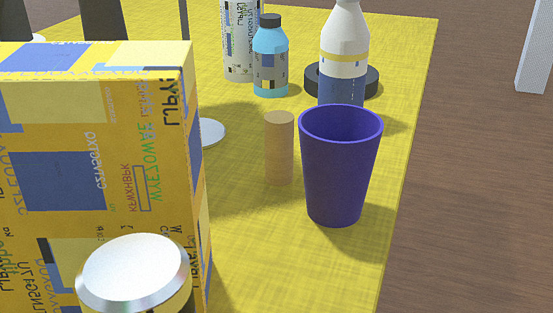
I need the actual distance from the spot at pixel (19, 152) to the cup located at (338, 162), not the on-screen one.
Roughly 23.8 cm.

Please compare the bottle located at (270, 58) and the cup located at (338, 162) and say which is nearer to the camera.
The cup.

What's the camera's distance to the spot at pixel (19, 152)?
Roughly 28.8 cm.

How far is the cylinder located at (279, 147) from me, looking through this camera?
Roughly 49.4 cm.

